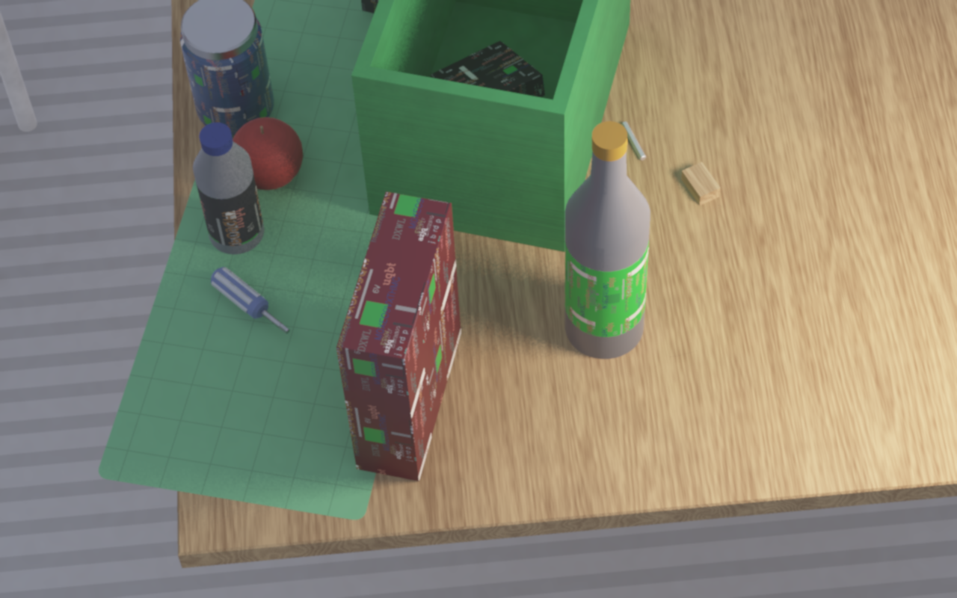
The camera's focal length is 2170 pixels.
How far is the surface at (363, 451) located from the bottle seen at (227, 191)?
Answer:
approximately 0.9 ft
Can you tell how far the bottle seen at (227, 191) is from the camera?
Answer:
approximately 6.8 ft
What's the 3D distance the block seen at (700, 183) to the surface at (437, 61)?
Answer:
approximately 1.0 ft
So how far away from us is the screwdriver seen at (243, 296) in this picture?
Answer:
approximately 6.9 ft
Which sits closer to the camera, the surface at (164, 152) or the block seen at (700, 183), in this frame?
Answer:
the block seen at (700, 183)
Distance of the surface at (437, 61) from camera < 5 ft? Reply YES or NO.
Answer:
NO
